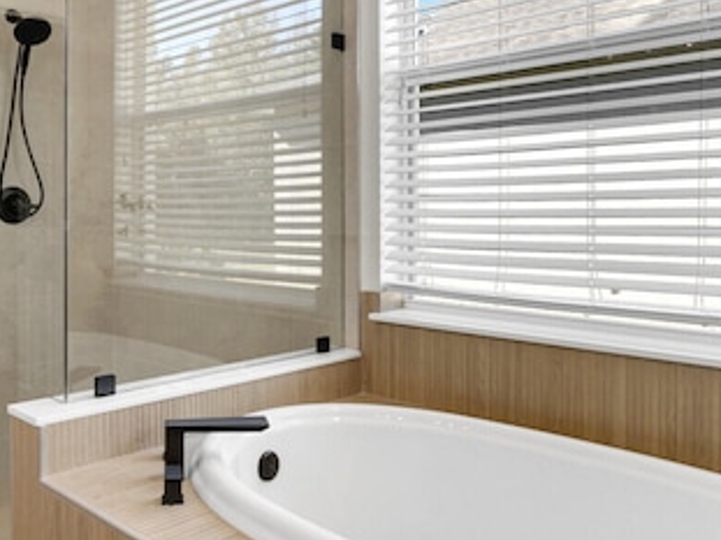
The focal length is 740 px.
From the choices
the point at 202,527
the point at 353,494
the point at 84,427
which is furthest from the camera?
the point at 353,494

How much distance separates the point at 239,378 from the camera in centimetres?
197

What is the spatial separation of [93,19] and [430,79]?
3.14 ft

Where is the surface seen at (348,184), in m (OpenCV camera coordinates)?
(-0.04, -0.27, 2.31)

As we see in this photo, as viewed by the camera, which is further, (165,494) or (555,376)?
(555,376)

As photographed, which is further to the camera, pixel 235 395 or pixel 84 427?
pixel 235 395

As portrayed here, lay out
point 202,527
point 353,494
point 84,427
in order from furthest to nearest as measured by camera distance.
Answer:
point 353,494 > point 84,427 > point 202,527

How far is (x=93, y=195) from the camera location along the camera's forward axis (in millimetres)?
1748

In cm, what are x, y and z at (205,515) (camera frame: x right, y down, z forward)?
(-29, 44, 136)

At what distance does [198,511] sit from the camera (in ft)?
4.53

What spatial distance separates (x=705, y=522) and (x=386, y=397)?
3.11 ft

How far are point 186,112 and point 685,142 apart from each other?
1.21 metres

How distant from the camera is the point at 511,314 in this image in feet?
6.66

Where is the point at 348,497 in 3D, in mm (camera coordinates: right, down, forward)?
(-38, 550, 1877)

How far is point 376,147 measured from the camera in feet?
7.40

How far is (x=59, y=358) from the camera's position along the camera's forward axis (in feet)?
5.67

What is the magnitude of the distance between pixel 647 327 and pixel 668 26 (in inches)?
26.9

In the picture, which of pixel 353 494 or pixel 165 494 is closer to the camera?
pixel 165 494

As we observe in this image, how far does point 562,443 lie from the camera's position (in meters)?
1.72

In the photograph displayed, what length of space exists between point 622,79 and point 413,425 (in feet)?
3.17

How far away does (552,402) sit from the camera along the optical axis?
1.91 meters

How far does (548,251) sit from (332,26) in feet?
3.17

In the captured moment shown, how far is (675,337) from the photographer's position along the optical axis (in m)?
1.76
